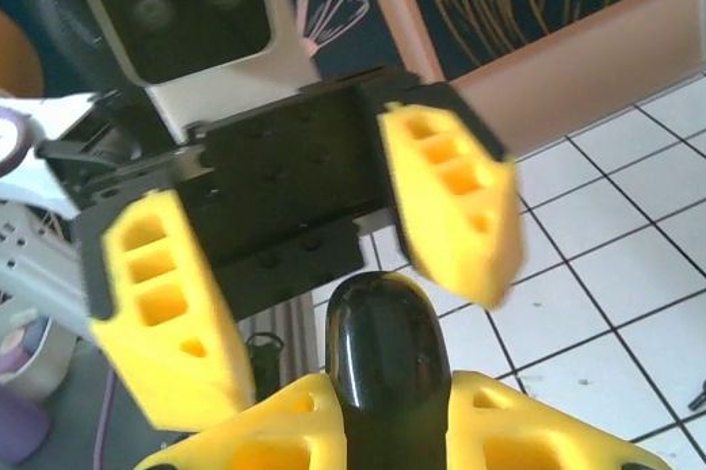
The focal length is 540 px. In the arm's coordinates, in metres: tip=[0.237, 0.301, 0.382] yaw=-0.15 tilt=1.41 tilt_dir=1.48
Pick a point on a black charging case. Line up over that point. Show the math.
Black charging case: at (385, 396)
Going straight down, the gripper lands at: (396, 409)
Gap right in the image ≈ 0.003 m
Gap up in the image ≈ -0.006 m (measured parallel to the ground, though from here the point appears above the landing spot)
Image right, in the arm's axes = (cos(yaw), sin(yaw)) = (cos(-0.15), sin(-0.15)) = (0.989, -0.149)
Image up, in the arm's axes = (-sin(yaw), cos(yaw)) = (0.149, 0.989)
Move = gap right × image right + gap up × image up = 0.003 × (0.989, -0.149) + (-0.006) × (0.149, 0.989) = (0.002, -0.006) m
Goal = tip + move = (0.237, 0.301) + (0.002, -0.006) = (0.239, 0.295) m
Distance to move = √(0.002² + (-0.006)²) = 0.006 m
Lined up before the move (within 0.02 m)? 0.006 < 0.02, so yes
